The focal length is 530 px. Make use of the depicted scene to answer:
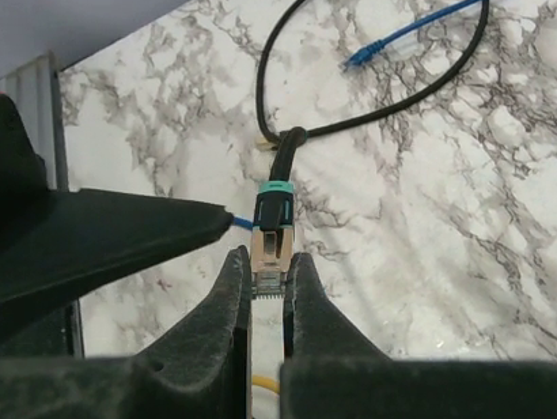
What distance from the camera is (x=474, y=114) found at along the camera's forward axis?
404mm

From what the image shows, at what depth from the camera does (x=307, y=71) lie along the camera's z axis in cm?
50.1

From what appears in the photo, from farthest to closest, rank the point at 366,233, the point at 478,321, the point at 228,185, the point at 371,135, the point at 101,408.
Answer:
the point at 228,185
the point at 371,135
the point at 366,233
the point at 478,321
the point at 101,408

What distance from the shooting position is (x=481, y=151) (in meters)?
0.385

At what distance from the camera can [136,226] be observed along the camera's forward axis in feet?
0.542

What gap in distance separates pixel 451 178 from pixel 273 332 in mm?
168

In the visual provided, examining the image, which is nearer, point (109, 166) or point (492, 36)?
point (492, 36)

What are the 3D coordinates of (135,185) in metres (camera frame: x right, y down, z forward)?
(-0.134, -0.023, 0.504)

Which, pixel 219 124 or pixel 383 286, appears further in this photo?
pixel 219 124

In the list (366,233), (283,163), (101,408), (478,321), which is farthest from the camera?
(366,233)

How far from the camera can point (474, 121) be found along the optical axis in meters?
0.401

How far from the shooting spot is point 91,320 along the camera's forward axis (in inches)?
17.21

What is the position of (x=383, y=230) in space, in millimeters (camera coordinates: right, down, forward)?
(76, 15, 381)

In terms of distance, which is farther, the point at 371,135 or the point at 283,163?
the point at 371,135

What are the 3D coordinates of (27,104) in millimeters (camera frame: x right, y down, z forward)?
(-302, -128, 649)

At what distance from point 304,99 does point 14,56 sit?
0.432 meters

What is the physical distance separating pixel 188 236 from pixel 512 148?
298 millimetres

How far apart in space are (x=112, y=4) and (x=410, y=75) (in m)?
0.419

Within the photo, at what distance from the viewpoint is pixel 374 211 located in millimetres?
393

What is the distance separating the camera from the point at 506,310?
12.62 inches

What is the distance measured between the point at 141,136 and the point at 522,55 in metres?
0.359

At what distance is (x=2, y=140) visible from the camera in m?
0.179

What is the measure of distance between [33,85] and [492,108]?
0.548 meters
